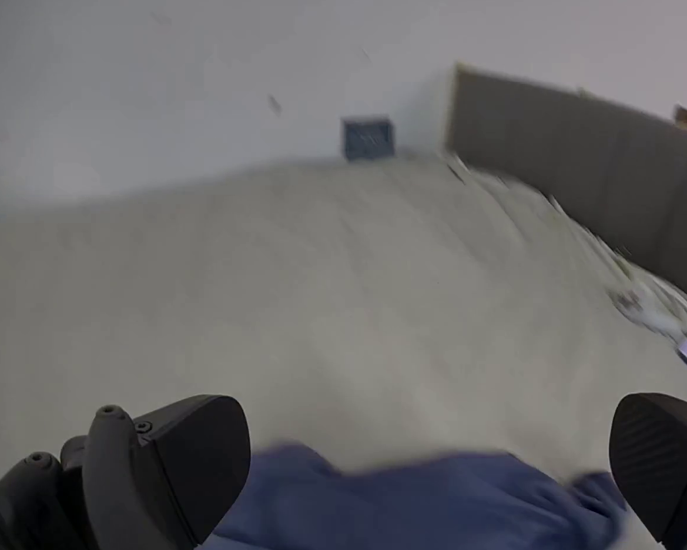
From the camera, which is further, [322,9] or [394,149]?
[394,149]

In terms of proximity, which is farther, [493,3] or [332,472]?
[493,3]

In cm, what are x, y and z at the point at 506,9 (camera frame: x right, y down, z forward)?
(54.9, -99.3, 85.9)

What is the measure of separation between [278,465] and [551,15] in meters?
1.647

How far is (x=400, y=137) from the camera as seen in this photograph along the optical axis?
1081 mm

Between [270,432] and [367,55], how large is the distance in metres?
1.016

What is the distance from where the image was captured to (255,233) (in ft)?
2.060

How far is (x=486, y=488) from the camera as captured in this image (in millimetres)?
241

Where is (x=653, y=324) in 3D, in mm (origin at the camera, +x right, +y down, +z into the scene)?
(460, 96, 351)

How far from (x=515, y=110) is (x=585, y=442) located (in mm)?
770

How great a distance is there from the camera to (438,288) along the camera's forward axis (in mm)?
480

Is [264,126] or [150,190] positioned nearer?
[150,190]

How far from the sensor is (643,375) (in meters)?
0.306

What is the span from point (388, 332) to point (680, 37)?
112.74 inches

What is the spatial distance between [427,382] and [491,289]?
0.639 feet

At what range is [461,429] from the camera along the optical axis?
31.1 centimetres

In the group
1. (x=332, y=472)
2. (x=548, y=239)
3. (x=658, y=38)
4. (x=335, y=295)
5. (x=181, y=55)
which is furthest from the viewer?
(x=658, y=38)

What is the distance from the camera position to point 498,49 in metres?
0.958

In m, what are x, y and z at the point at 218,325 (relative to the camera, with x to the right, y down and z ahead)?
(-0.171, 0.070, 0.440)

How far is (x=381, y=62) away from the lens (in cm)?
91.2

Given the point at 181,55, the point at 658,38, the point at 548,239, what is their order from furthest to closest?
the point at 658,38, the point at 181,55, the point at 548,239

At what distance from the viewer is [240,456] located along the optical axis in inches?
3.42

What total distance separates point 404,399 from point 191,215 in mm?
593
